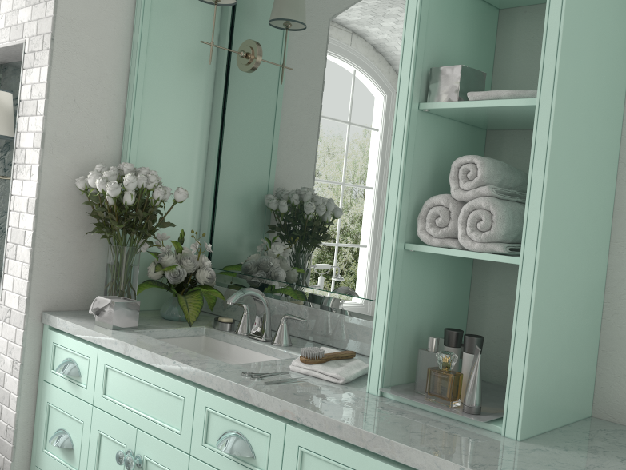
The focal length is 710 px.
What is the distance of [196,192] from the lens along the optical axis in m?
3.36

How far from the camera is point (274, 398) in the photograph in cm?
196

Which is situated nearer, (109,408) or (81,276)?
(109,408)

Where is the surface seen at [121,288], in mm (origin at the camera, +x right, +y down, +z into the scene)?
(-769, 214, 2871)

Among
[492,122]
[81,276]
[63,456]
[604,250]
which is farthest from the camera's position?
[81,276]

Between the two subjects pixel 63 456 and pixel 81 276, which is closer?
pixel 63 456

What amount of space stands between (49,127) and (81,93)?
20cm

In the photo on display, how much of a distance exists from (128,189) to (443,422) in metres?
1.56

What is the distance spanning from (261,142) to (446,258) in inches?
47.5

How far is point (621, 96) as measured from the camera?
6.64 feet

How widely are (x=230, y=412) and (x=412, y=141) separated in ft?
3.14

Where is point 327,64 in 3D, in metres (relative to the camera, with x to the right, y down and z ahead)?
(0.06, -0.70, 2.88)

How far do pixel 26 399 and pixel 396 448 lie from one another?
6.13ft

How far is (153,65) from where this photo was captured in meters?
3.13

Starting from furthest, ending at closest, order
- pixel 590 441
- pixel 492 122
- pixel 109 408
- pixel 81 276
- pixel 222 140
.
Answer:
pixel 222 140 → pixel 81 276 → pixel 109 408 → pixel 492 122 → pixel 590 441

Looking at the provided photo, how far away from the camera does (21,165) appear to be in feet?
9.76

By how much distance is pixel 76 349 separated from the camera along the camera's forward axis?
274 centimetres

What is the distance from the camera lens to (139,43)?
10.1ft

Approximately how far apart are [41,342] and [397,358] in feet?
5.27

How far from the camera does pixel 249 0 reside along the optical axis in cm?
324

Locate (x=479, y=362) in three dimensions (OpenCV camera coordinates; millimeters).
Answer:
(443, 340, 1884)

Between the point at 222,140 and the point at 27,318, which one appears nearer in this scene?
the point at 27,318

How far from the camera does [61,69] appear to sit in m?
2.90
